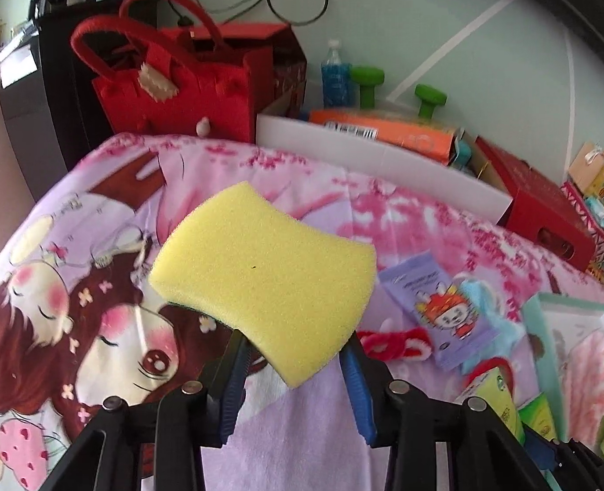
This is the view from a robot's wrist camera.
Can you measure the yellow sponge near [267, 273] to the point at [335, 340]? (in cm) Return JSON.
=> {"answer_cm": 4.0}
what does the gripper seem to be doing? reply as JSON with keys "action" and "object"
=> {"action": "holding", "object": "yellow sponge"}
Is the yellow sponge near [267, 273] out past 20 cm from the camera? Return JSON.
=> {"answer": false}
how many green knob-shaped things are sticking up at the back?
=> two
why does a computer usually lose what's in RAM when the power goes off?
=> Ordinary RAM is volatile, so it needs constant power to keep its data.
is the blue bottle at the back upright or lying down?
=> upright
